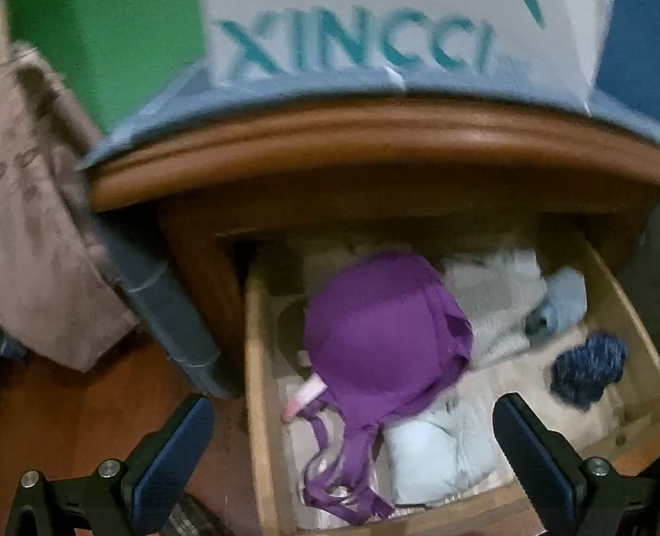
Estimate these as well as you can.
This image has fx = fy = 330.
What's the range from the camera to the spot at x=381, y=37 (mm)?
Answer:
Approximately 146 millimetres
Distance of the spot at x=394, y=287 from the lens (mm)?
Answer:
Approximately 224 millimetres
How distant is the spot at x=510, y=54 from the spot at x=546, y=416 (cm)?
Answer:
Approximately 30.2 centimetres
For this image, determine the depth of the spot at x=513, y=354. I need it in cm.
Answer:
Approximately 28.4 centimetres
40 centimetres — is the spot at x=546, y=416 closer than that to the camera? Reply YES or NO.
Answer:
YES
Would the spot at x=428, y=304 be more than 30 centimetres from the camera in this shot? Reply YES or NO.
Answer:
NO
